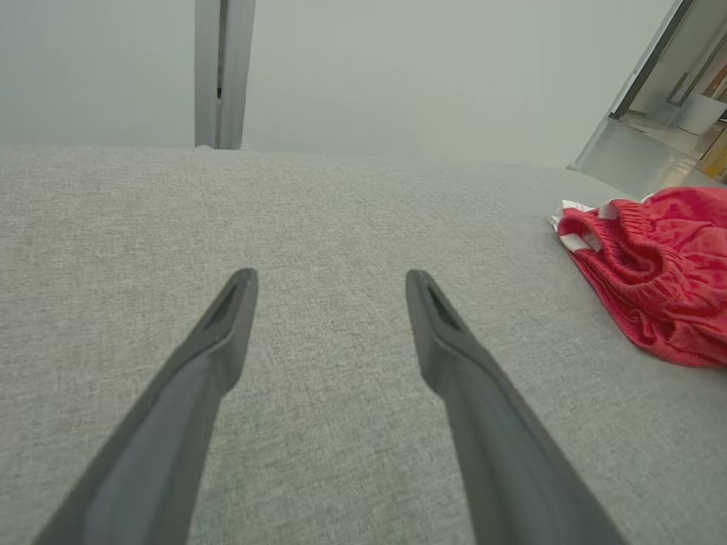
**Question:** what is distance of the garment @ [683, 281] to the camera
[1] 0.24 metres [2] 0.15 metres
**Answer:** 1

**Question:** How much is the distance from pixel [326, 279] to the garment @ [683, 281]?
[1] 0.35 metres [2] 0.22 metres
**Answer:** 2

**Question:** Say which is more distant from the camera: pixel [426, 73] or pixel [66, 364].
[1] pixel [426, 73] [2] pixel [66, 364]
**Answer:** 1

**Question:** Pixel [379, 194] is less than 0.5 metres from camera, true?
[1] Yes [2] No
**Answer:** 1

**Question:** Report the depth value at pixel [326, 279].
[1] 0.39 metres [2] 0.10 metres [3] 0.78 metres [4] 0.20 metres
**Answer:** 4

